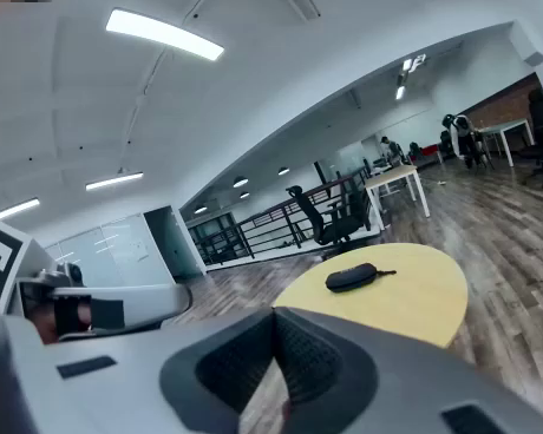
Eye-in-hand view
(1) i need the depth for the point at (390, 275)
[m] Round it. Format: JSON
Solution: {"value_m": 0.5}
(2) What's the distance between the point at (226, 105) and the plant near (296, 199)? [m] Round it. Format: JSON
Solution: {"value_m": null}
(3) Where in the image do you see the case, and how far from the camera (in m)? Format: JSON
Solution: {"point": [352, 277], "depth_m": 0.5}
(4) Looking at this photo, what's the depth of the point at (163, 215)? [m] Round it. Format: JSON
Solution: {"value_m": 4.7}
